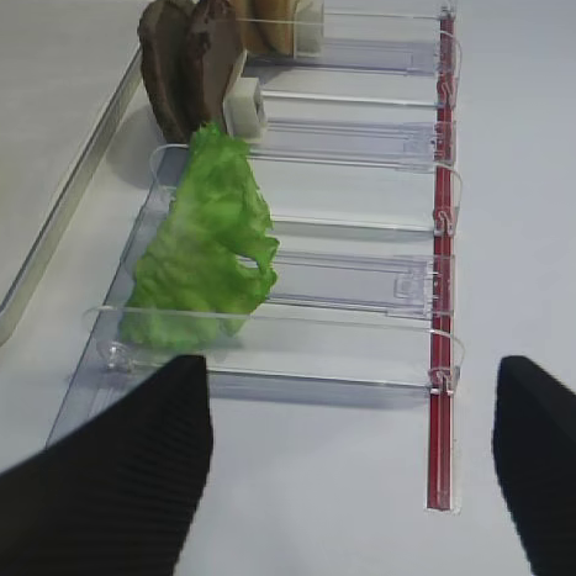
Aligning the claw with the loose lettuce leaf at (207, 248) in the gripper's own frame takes 6.9 centimeters to the left and 3.1 centimeters down.
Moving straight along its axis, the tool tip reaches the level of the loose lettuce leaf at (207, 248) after 16.3 centimeters.
